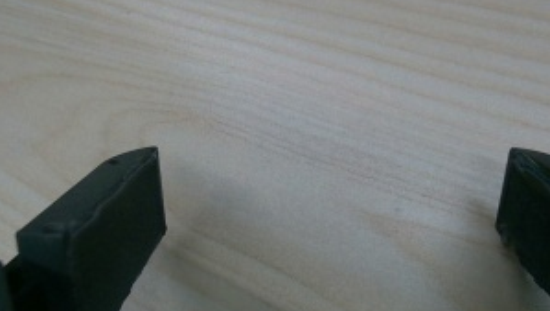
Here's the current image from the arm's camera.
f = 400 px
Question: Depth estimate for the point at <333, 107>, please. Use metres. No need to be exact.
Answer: About 0.12 m from the camera.

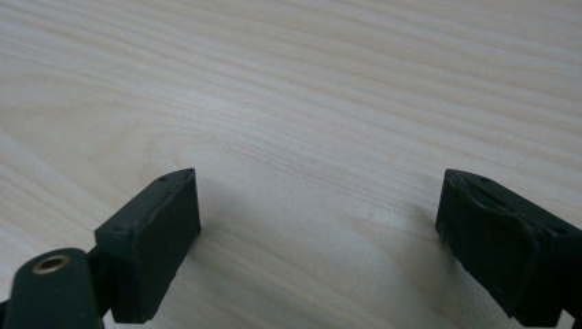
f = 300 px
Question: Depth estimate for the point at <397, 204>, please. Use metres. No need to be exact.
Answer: About 0.11 m from the camera.

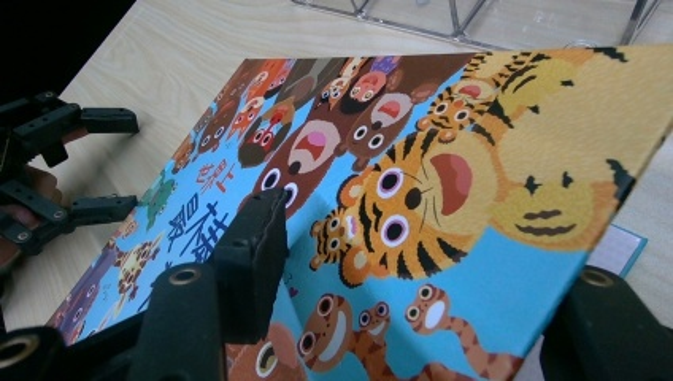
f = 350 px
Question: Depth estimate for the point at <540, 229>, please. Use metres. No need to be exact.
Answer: About 0.06 m from the camera.

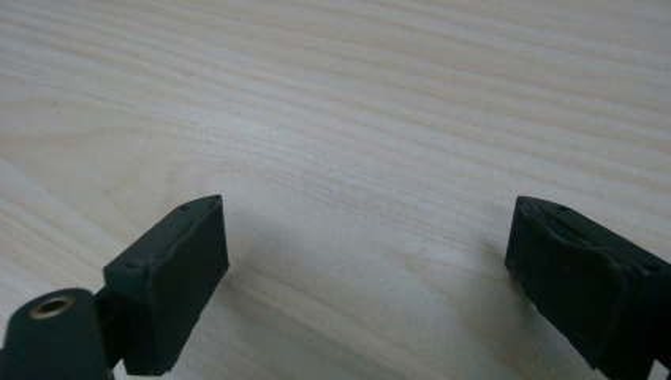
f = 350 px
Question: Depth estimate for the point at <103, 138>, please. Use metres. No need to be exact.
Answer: About 0.13 m from the camera.

